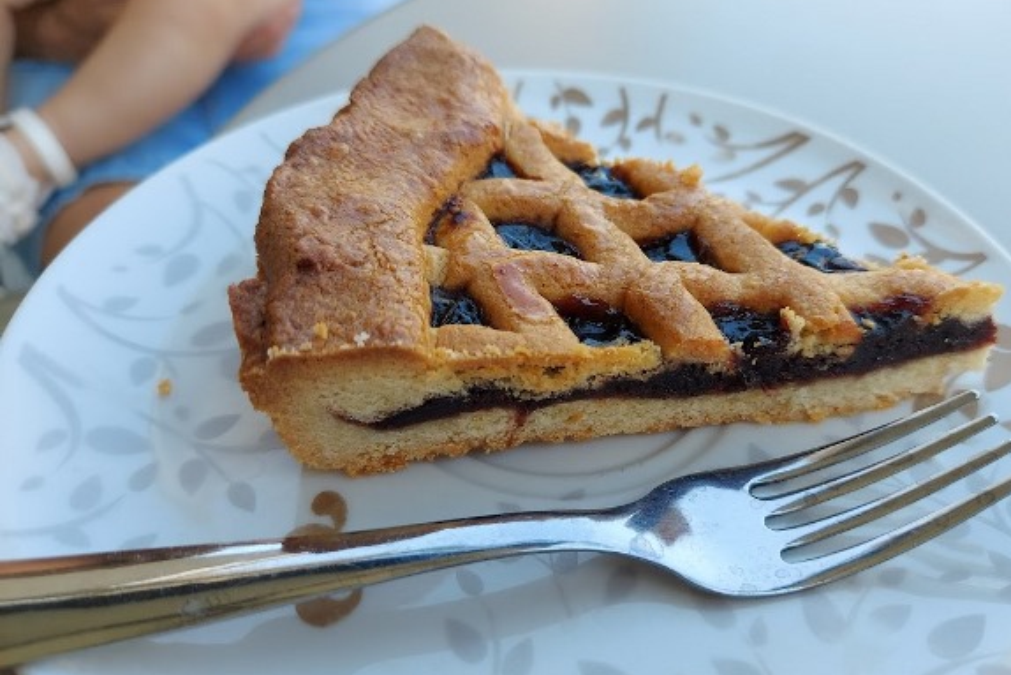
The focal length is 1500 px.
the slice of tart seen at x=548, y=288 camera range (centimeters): 24
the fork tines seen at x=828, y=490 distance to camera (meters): 0.22
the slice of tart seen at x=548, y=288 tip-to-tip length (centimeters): 12
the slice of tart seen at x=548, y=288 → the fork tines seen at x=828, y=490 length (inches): 2
